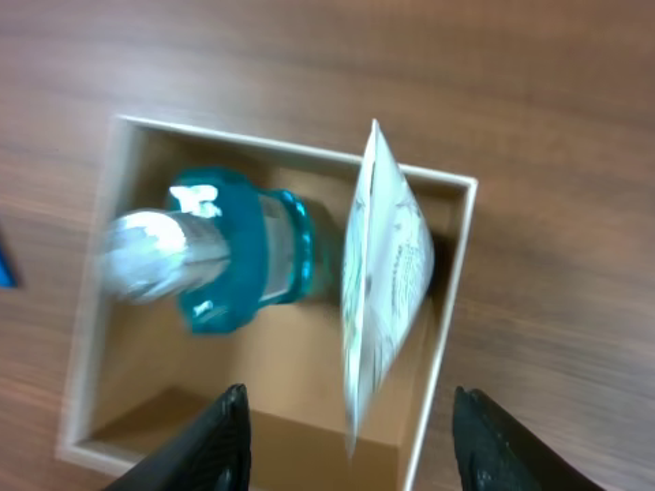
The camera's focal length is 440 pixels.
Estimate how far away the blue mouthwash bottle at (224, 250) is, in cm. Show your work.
Real span ~ 7.2 cm
Edge pixels: (196, 331), (249, 182)
Span in pixels = sqrt((249 - 196)**2 + (331 - 182)**2) = 158 px
Depth = focal length * real span / span in pixels = 440 * 7.2 / 158 = 20.1 cm
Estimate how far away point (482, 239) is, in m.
0.309
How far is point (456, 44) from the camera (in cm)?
31.1
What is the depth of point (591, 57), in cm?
30.1
